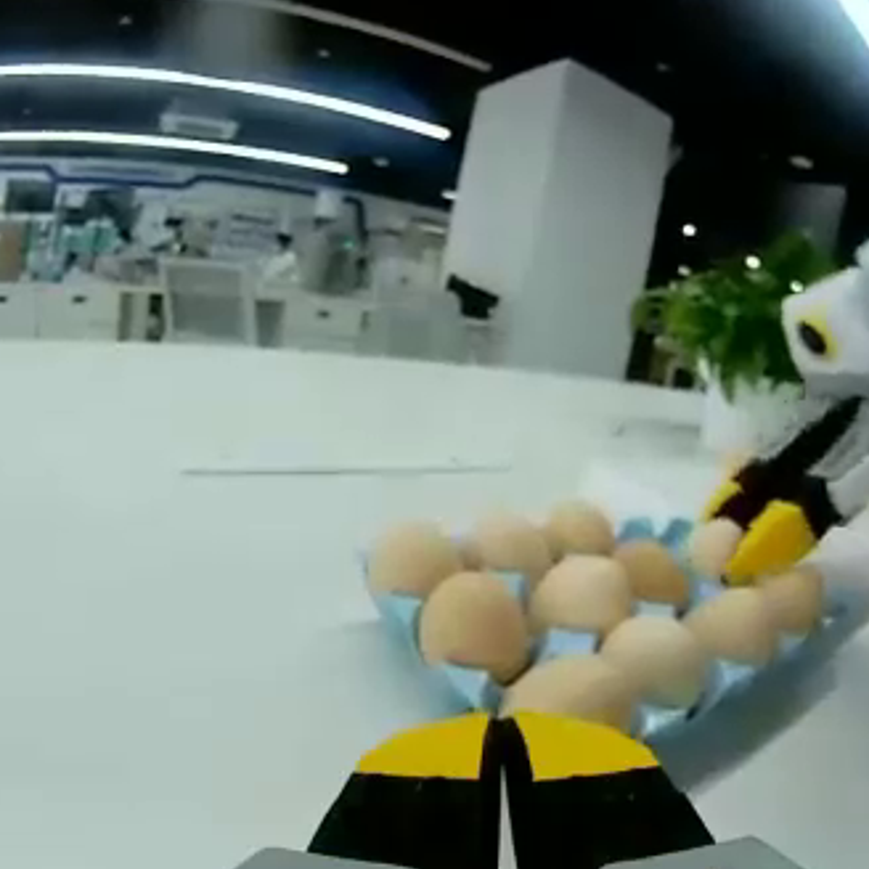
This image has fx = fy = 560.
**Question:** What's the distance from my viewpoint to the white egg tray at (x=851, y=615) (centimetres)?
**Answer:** 31.7 cm

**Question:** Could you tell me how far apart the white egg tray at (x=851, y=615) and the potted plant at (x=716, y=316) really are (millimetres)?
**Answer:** 520 mm

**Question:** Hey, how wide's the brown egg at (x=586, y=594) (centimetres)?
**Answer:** 3.8 cm

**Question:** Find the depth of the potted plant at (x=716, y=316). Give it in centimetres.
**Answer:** 73.3 cm

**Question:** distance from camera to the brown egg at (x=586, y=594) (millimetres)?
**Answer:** 204 mm

